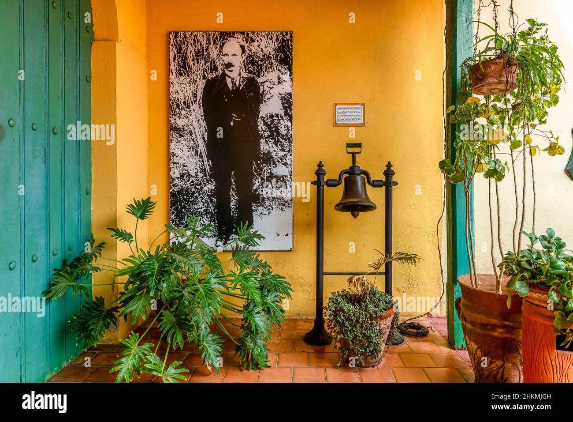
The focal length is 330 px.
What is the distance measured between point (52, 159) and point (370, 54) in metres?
2.59

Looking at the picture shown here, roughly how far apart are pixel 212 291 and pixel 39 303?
101cm

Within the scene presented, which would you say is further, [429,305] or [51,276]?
[429,305]

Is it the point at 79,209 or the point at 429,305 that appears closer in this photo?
the point at 79,209

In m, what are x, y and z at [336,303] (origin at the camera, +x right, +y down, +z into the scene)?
(0.33, 0.60, 2.11)

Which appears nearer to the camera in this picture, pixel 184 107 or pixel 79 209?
pixel 79 209

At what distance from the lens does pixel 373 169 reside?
2.91 m

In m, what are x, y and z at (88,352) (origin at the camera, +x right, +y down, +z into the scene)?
(-1.40, 1.00, 2.31)

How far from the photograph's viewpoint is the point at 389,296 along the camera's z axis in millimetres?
2209

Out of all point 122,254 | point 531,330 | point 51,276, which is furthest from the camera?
point 122,254

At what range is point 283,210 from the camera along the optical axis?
2.89 metres

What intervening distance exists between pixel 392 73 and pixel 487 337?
2.20 meters

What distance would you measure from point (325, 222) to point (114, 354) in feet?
6.24

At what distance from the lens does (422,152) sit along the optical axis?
2898mm

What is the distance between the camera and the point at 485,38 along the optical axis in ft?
6.21

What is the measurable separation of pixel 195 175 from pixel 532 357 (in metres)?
2.60

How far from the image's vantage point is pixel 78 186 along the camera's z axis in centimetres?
230

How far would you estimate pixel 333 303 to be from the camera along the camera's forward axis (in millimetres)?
2127

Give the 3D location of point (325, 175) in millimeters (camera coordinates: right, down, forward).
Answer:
(347, -312, 2904)

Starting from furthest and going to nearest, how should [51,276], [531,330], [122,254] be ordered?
[122,254] → [51,276] → [531,330]

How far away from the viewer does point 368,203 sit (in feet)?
7.60

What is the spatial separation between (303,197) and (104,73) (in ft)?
6.02

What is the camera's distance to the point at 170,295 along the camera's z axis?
71.2 inches
